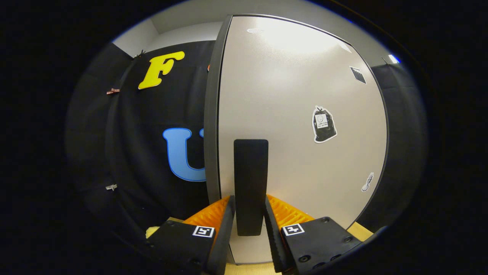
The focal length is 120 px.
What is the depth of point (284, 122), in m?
0.140
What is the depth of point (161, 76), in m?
0.508
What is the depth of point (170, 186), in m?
0.539
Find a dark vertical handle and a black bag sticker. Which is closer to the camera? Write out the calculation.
Dark vertical handle: pixel (249, 148), depth ≈ 10.3 cm
Black bag sticker: pixel (322, 122), depth ≈ 13.9 cm
Compare the depths: 10.3 < 13.9
Closer: dark vertical handle
